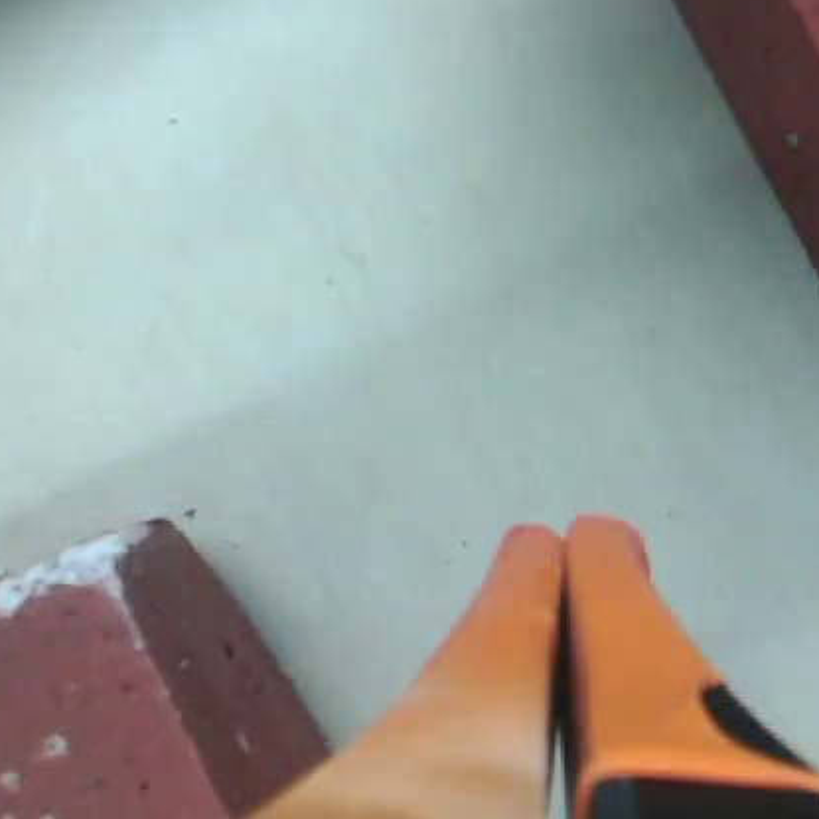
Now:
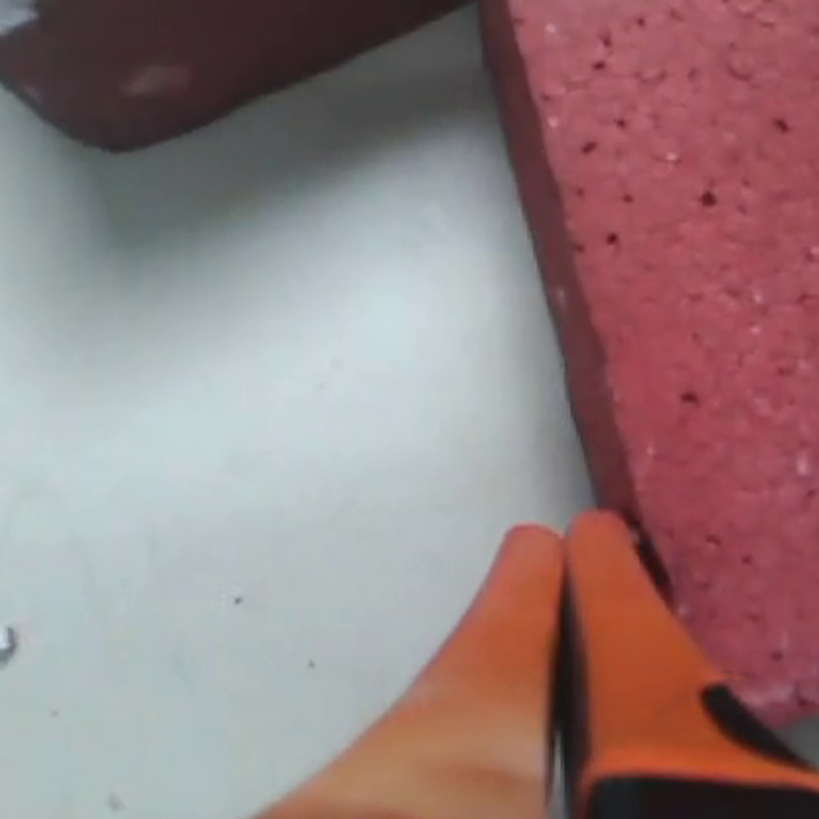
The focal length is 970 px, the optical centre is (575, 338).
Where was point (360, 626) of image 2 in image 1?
out of view
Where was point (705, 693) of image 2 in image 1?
on the gripper
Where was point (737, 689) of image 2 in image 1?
on the gripper
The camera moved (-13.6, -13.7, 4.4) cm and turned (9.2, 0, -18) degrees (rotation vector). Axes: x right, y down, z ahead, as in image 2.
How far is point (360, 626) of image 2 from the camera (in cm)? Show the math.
In image 1: out of view, so can't triangulate
Estimated depth ≈ 15.6 cm
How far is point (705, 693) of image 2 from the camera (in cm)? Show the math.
In image 1: it moves with the camera, so can't triangulate
Estimated depth ≈ 8.0 cm
